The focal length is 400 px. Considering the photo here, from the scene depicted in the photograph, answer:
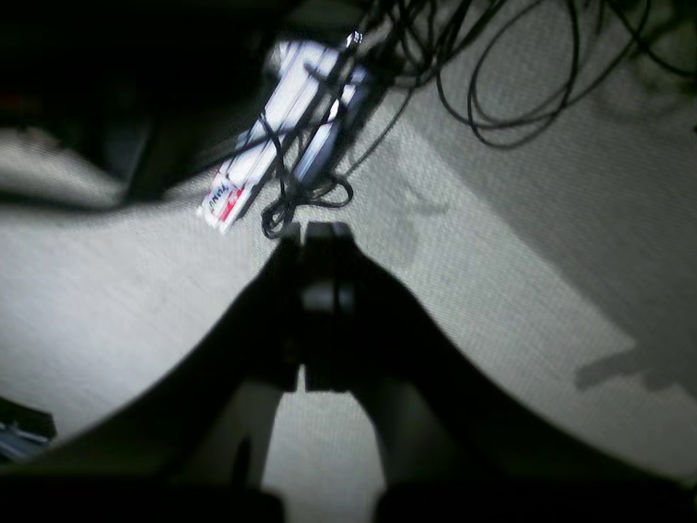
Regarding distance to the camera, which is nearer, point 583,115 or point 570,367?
point 583,115

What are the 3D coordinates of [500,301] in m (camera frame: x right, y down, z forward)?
(0.225, 0.060, 0.607)

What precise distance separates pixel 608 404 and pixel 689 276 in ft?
0.83

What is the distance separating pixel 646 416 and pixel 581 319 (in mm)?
237

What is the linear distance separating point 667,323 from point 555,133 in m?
0.34

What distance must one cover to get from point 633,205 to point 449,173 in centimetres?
22.7

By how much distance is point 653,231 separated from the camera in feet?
1.72

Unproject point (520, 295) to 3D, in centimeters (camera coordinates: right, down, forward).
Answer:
(25.0, 4.9, 59.8)

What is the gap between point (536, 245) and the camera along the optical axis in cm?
55.8

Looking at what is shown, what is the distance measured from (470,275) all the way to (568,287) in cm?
13.5

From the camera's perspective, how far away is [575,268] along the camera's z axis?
56.6cm

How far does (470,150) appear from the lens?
50.1 centimetres

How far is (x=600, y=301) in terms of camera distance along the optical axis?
1.924ft

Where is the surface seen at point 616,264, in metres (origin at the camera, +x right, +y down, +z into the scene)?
(0.359, 0.003, 0.556)

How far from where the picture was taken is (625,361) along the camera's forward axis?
0.63 m

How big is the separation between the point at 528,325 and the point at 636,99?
32.4cm

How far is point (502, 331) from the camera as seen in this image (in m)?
0.63

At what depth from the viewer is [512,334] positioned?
0.63 metres

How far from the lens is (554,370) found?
0.66 meters
